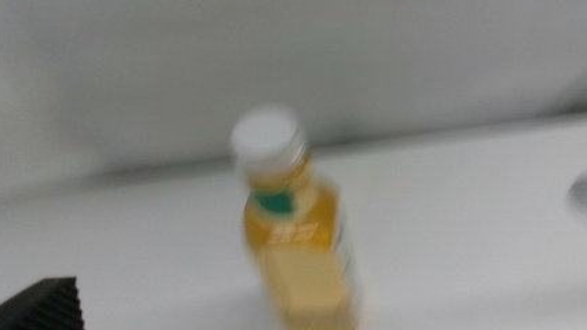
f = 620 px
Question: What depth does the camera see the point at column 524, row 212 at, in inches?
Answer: 20.0in

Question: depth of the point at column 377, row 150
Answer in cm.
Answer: 58.4cm

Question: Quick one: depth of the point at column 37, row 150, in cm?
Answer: 61.2cm

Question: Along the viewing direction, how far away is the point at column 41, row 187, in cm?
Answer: 63.8cm

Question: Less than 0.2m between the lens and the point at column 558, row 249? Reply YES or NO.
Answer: NO

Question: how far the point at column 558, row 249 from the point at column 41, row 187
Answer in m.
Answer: 0.488m

